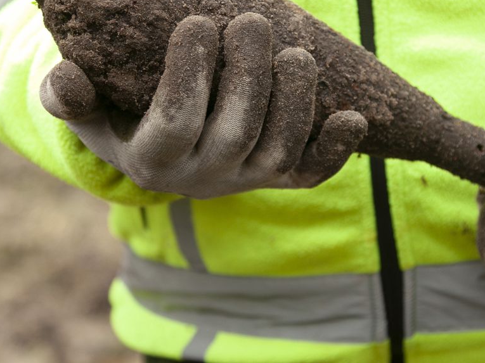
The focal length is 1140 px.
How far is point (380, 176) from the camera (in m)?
0.714
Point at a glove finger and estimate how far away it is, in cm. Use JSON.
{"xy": [241, 90], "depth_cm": 59.8}
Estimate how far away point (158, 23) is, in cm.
61.3
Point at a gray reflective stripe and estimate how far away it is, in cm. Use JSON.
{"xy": [363, 296], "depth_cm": 73.4}
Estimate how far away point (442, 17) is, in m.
0.725
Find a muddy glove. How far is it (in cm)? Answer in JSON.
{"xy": [220, 135], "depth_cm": 59.8}
